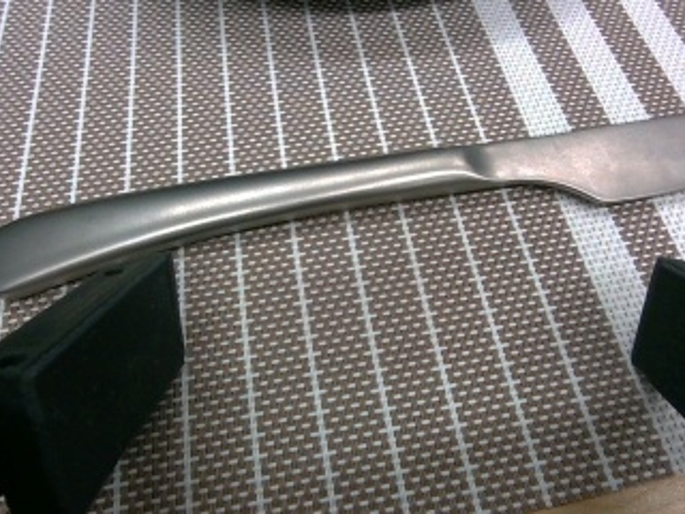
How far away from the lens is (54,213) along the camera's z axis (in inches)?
4.16

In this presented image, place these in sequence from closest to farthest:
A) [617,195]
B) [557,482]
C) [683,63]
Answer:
[557,482], [617,195], [683,63]

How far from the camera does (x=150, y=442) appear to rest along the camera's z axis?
0.090m

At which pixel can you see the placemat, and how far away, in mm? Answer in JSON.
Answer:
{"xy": [392, 427], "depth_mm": 89}

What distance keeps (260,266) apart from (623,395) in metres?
0.080

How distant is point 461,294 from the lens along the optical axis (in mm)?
100

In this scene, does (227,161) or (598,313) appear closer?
(598,313)

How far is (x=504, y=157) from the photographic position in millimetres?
109

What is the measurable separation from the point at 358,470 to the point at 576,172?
8.2cm

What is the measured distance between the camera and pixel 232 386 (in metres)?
0.094

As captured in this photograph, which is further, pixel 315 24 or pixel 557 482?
pixel 315 24

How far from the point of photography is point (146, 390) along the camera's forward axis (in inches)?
2.97

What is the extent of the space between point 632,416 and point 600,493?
16mm

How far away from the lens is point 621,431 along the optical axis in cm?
8.7

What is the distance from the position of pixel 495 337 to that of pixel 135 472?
0.244ft

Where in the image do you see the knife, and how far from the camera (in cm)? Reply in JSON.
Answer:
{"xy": [232, 202], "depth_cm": 10.6}

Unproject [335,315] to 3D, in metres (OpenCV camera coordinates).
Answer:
(-0.001, 0.012, 0.099)

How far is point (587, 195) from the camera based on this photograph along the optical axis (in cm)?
10.6

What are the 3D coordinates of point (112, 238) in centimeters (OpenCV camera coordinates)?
(-5.0, -0.4, 10.3)
